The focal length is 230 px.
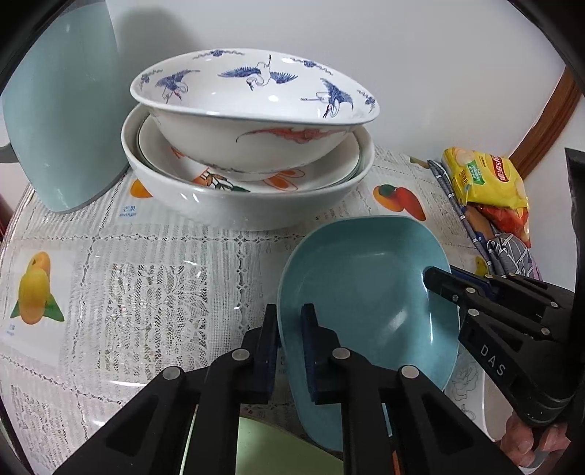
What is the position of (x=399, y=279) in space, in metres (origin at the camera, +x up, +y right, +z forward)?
(-0.019, 0.085, 0.157)

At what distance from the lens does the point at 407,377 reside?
62mm

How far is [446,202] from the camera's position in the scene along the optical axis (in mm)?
280

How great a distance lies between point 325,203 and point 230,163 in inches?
2.24

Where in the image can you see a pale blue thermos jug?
(62, 110)

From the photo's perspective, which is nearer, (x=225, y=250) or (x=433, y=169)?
(x=225, y=250)

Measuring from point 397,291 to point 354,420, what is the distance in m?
0.127

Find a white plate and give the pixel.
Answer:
(472,398)

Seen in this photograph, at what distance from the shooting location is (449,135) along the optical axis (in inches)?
11.52

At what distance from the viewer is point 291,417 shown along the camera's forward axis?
0.112 meters

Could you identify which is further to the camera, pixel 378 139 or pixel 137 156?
pixel 378 139

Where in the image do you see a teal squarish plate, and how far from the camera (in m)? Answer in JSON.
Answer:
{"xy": [366, 289], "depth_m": 0.149}

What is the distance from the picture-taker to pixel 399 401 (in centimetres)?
5.8

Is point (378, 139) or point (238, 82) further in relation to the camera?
point (378, 139)

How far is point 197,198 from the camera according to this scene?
97 mm

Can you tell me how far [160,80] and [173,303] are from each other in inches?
6.62

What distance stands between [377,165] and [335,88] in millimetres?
131

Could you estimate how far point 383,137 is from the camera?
0.298 meters

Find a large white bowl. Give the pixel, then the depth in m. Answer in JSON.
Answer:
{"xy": [249, 205], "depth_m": 0.102}

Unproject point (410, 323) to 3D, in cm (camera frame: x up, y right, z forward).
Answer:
(-5.3, 9.5, 15.1)

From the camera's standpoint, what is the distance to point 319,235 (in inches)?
5.16

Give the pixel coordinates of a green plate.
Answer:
(278, 449)
